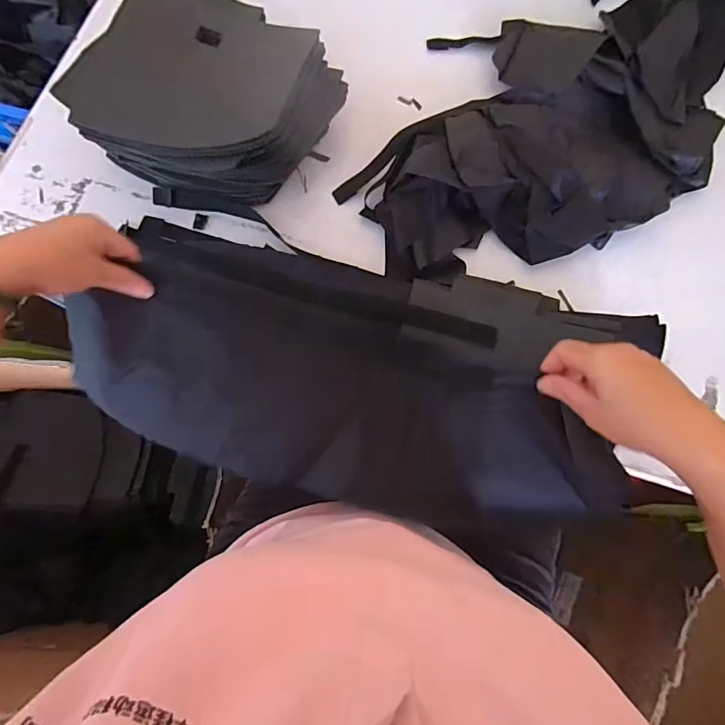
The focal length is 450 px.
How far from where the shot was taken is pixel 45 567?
3.169 ft

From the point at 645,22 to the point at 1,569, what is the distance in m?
1.39

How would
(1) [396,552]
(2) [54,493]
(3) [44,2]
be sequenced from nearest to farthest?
(1) [396,552] → (3) [44,2] → (2) [54,493]

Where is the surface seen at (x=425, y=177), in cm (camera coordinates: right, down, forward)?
(6.9, -20.4, 48.2)

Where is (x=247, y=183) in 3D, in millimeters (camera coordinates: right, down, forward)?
(-127, -200, 488)

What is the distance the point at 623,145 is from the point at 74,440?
1145 mm

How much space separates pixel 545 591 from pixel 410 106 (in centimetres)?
61.6

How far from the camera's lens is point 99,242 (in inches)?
14.71

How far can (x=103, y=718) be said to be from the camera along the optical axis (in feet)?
0.61

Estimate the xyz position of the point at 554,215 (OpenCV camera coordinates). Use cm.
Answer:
(21.5, -16.7, 50.0)

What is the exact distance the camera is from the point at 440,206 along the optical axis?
51.9 centimetres

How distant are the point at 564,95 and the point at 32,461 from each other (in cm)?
112.3

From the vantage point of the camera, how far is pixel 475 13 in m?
0.58

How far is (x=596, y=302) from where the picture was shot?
0.51 m

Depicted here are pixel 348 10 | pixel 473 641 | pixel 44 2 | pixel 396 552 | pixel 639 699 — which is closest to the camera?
pixel 473 641

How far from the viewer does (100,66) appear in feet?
1.48

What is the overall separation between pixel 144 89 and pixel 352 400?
398 millimetres

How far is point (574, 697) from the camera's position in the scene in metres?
0.23

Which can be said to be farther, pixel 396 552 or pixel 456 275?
pixel 456 275

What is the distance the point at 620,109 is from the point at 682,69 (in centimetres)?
14.1

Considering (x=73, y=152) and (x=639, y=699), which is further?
(x=639, y=699)

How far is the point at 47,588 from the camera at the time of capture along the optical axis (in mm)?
979

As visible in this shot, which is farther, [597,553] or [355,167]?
[597,553]
